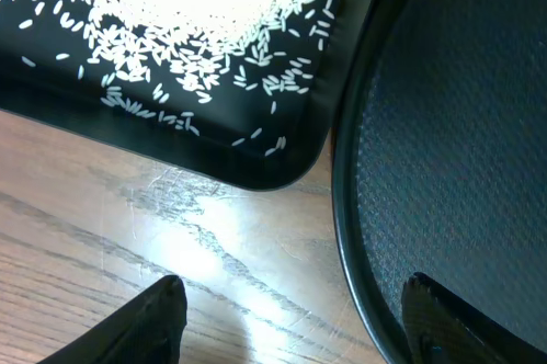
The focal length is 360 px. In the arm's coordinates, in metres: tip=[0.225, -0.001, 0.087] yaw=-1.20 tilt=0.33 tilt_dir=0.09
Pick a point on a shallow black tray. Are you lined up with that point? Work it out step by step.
Shallow black tray: pixel (260, 172)
Spot straight below the gripper: (275, 203)
Gap right in the image ≈ -0.009 m
Gap up in the image ≈ 0.019 m
Image right, in the arm's axes = (cos(yaw), sin(yaw)) = (cos(-1.20), sin(-1.20)) = (0.362, -0.932)
Image up, in the arm's axes = (-sin(yaw), cos(yaw)) = (0.932, 0.362)
Move = gap right × image right + gap up × image up = -0.009 × (0.362, -0.932) + 0.019 × (0.932, 0.362) = (0.014, 0.015) m
Target = tip + move = (0.225, -0.001) + (0.014, 0.015) = (0.239, 0.014) m
Distance to move = √(0.014² + 0.015²) = 0.021 m
Lined up (within 0.02 m)? 0.021 ≥ 0.02, so no
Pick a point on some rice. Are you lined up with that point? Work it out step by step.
Rice: pixel (184, 13)
Spot straight below the gripper: (275, 203)
Gap right in the image ≈ -0.042 m
Gap up in the image ≈ 0.093 m
Image right, in the arm's axes = (cos(yaw), sin(yaw)) = (cos(-1.20), sin(-1.20)) = (0.362, -0.932)
Image up, in the arm's axes = (-sin(yaw), cos(yaw)) = (0.932, 0.362)
Move = gap right × image right + gap up × image up = -0.042 × (0.362, -0.932) + 0.093 × (0.932, 0.362) = (0.071, 0.073) m
Target = tip + move = (0.225, -0.001) + (0.071, 0.073) = (0.296, 0.072) m
Distance to move = √(0.071² + 0.073²) = 0.102 m
Lined up (within 0.02 m)? 0.102 ≥ 0.02, so no
